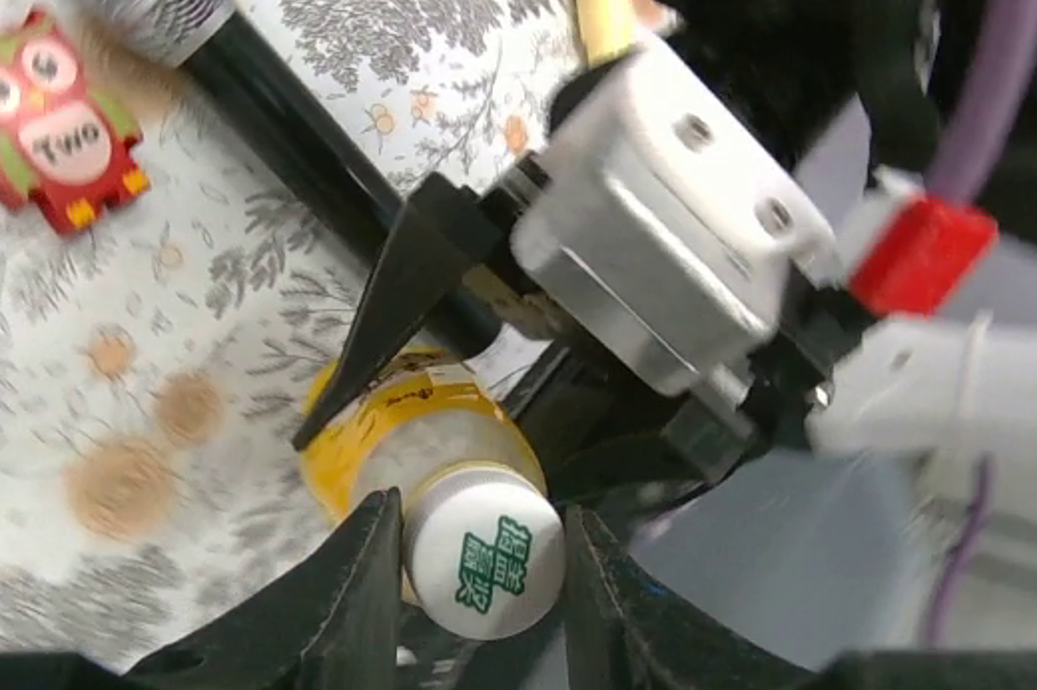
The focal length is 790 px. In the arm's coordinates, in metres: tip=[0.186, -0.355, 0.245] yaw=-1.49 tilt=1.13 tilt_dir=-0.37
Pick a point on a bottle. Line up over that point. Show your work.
Bottle: at (425, 433)
Where the gripper would land: (118, 500)
Error right in the picture ≈ 0.009 m
Error up in the picture ≈ 0.018 m
Picture right, in the arm's axes = (cos(yaw), sin(yaw)) = (cos(-1.49), sin(-1.49)) = (0.081, -0.997)
Picture up, in the arm's axes = (-sin(yaw), cos(yaw)) = (0.997, 0.081)
Move = error right * picture right + error up * picture up = 0.009 * (0.081, -0.997) + 0.018 * (0.997, 0.081) = (0.019, -0.008) m
Goal = tip + move = (0.186, -0.355) + (0.019, -0.008) = (0.205, -0.363) m
Distance to move = sqrt(0.019^2 + (-0.008)^2) = 0.021 m
Lined up before moving (within 0.02 m)? 0.021 >= 0.02, so no
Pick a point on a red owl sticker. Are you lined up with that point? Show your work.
Red owl sticker: at (58, 138)
Where the gripper would land: (118, 500)
Error right in the picture ≈ -0.034 m
Error up in the picture ≈ 0.131 m
Picture right, in the arm's axes = (cos(yaw), sin(yaw)) = (cos(-1.49), sin(-1.49)) = (0.081, -0.997)
Picture up, in the arm's axes = (-sin(yaw), cos(yaw)) = (0.997, 0.081)
Move = error right * picture right + error up * picture up = -0.034 * (0.081, -0.997) + 0.131 * (0.997, 0.081) = (0.128, 0.045) m
Goal = tip + move = (0.186, -0.355) + (0.128, 0.045) = (0.314, -0.310) m
Distance to move = sqrt(0.128^2 + 0.045^2) = 0.136 m
Lined up (within 0.02 m)? 0.136 >= 0.02, so no
